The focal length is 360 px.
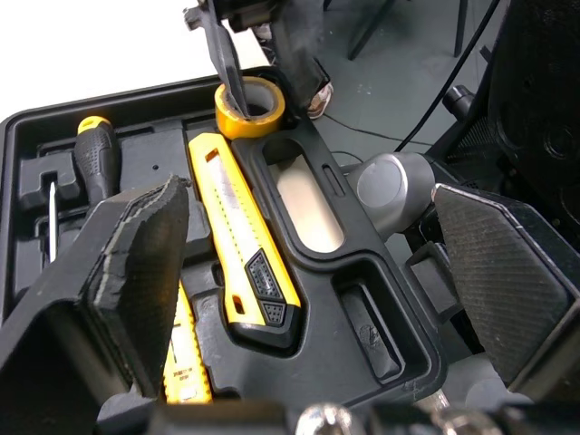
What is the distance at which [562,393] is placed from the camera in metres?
0.060

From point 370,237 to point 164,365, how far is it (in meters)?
0.151

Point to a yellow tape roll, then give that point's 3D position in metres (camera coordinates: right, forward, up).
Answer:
[249,108], at (-0.029, 0.246, 0.075)

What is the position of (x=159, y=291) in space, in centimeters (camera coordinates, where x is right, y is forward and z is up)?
(-2.7, 7.2, -1.5)

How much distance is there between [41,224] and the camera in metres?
0.202

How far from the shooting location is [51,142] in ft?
0.756

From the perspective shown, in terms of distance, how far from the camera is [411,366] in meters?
0.177

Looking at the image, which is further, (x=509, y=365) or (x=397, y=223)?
(x=397, y=223)

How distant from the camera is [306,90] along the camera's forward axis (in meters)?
0.238

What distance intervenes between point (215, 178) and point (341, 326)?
11.2 cm

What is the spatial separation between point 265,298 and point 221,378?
42 mm

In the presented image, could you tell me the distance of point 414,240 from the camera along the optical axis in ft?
1.327

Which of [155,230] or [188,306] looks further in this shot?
[188,306]

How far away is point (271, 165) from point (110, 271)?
196 millimetres

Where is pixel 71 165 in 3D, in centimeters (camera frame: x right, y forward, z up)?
(-13.2, 21.1, 3.0)

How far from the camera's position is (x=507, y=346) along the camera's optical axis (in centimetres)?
7.1

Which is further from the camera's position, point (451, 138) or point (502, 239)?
point (451, 138)

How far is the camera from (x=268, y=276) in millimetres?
186
